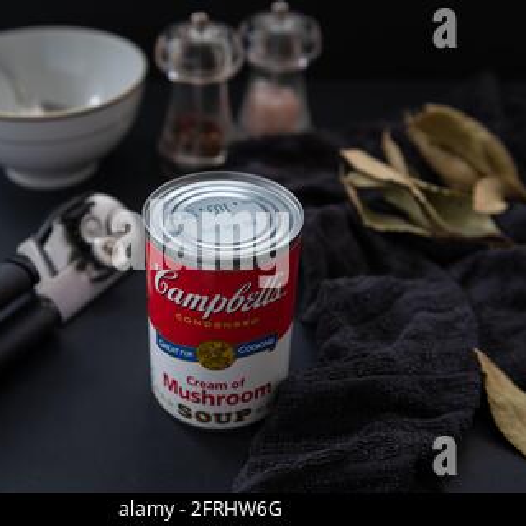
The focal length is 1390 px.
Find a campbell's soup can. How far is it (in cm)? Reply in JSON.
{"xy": [219, 293], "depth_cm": 59.4}
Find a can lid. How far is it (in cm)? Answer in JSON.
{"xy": [222, 217], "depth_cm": 61.3}
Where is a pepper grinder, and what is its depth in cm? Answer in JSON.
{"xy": [198, 91], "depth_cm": 81.8}
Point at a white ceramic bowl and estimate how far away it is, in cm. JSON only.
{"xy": [55, 79], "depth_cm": 86.5}
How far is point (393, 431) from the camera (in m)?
0.624
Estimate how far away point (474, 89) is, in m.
0.859
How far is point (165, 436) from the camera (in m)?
0.645
